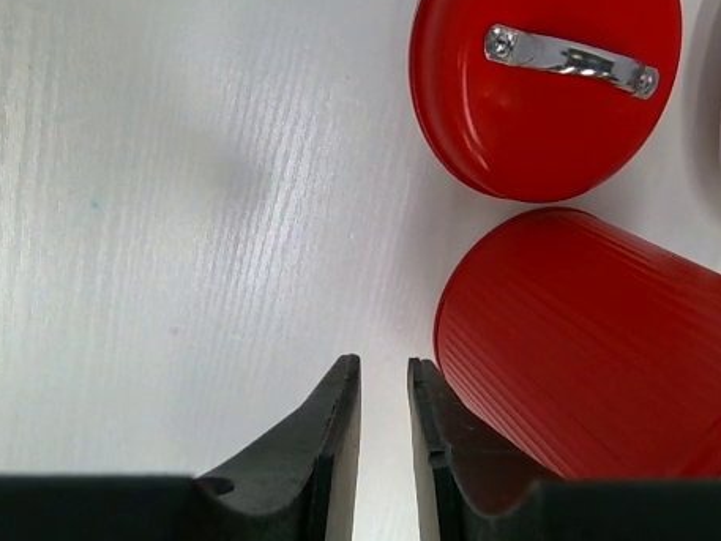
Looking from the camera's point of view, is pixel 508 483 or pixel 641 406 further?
pixel 641 406

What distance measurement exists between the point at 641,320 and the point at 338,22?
0.455ft

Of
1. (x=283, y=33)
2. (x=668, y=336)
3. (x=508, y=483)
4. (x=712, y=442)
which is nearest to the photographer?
(x=508, y=483)

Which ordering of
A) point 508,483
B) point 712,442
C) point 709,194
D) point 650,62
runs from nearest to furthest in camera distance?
point 508,483 → point 712,442 → point 650,62 → point 709,194

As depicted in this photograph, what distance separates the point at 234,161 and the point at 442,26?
0.084m

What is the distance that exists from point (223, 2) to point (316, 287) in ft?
0.346

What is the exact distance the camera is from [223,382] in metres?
0.247

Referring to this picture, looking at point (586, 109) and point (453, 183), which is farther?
point (453, 183)

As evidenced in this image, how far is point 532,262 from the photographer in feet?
0.757

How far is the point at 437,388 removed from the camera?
0.388 ft

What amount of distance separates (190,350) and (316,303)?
0.168 feet

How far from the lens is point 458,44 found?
0.675 ft

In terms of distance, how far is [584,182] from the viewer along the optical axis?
241mm

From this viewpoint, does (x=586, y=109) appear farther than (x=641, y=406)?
Yes

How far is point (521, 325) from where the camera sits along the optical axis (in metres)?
0.215

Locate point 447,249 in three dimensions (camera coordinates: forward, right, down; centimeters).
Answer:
(25.7, 3.7, -0.8)

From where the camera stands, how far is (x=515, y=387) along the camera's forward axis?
0.209m

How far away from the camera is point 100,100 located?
197 mm

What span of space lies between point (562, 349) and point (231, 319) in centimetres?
12.3

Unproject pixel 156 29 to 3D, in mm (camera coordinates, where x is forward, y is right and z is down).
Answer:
(195, -62, -74)

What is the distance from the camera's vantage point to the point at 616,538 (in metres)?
0.031

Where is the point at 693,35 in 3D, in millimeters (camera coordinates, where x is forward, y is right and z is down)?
(258, 143, -101)

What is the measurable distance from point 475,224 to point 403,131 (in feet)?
0.172
